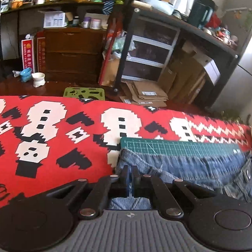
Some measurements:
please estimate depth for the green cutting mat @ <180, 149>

22.9 cm

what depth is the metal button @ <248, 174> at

20.7 cm

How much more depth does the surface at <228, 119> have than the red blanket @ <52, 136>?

103.2 cm

